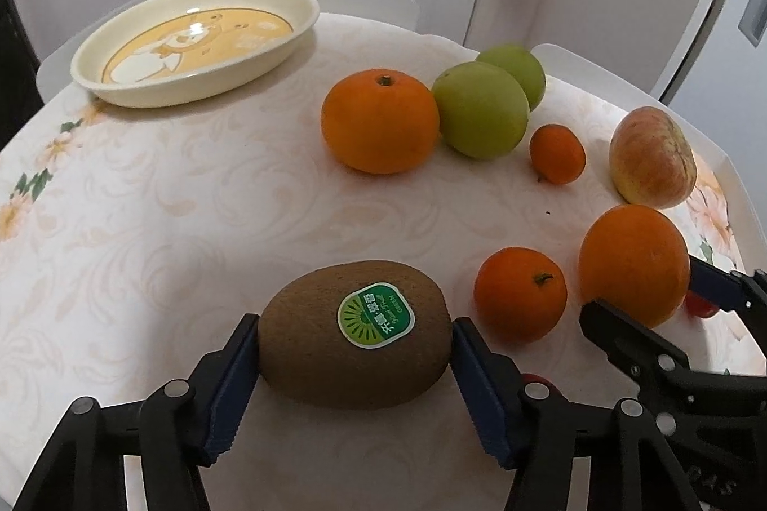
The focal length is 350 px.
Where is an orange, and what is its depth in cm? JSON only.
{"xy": [377, 118], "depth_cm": 14.1}
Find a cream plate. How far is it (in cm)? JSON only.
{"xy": [199, 41], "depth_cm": 22.9}
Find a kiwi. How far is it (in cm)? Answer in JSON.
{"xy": [359, 334], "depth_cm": 8.4}
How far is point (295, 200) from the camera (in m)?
0.156
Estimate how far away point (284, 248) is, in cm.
14.2
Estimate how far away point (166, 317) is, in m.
0.119
